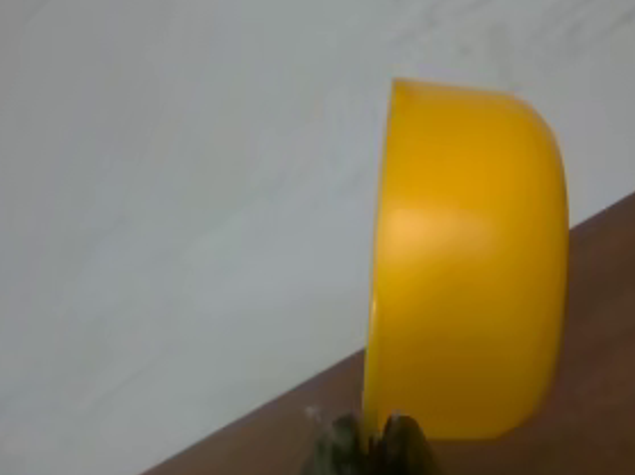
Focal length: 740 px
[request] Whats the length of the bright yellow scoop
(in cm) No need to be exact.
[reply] 5 cm
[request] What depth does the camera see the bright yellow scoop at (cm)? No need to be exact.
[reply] 11 cm
